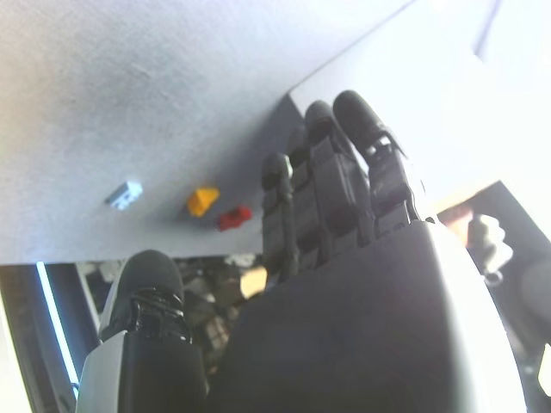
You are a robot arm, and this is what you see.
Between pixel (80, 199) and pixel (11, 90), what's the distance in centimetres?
13.0 cm
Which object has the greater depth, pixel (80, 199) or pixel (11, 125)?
pixel (80, 199)
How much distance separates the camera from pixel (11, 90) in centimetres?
15.6 cm
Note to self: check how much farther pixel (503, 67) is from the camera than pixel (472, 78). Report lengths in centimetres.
14.8 cm
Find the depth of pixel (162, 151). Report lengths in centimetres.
26.3 cm
